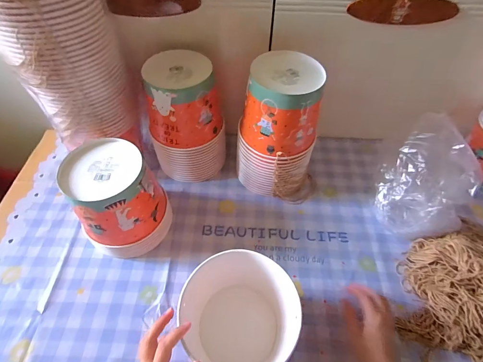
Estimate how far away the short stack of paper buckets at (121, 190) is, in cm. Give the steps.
Opposite edges: (82, 144), (148, 252)
Physical span ~ 23.5 cm
Span in pixels = sqrt((148 - 82)**2 + (252 - 144)**2) = 127 px
Focal length ~ 280 px
Depth = focal length * physical span / span in pixels = 280 * 23.5 / 127 = 51.8 cm
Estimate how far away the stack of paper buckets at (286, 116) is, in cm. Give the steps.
Opposite edges: (292, 50), (266, 194)
Physical span ~ 29.8 cm
Span in pixels = sqrt((292 - 266)**2 + (194 - 50)**2) = 146 px
Depth = focal length * physical span / span in pixels = 280 * 29.8 / 146 = 57.2 cm
